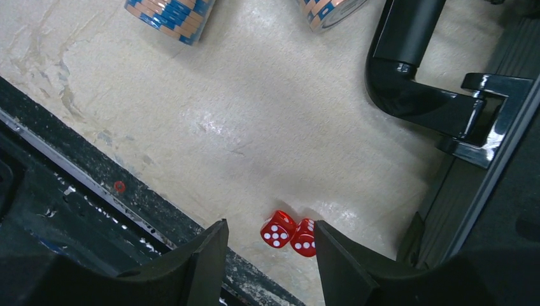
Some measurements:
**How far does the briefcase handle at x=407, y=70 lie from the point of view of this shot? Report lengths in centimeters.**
Close to 13.2 cm.

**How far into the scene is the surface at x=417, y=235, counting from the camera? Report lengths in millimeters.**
Roughly 152 mm from the viewpoint.

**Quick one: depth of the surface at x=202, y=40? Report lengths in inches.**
Around 6.7 in.

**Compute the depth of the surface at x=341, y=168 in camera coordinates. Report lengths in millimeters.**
174 mm from the camera.

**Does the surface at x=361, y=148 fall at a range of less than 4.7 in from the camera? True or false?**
False.

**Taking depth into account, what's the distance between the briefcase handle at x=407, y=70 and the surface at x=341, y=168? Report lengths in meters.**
The distance is about 0.068 m.

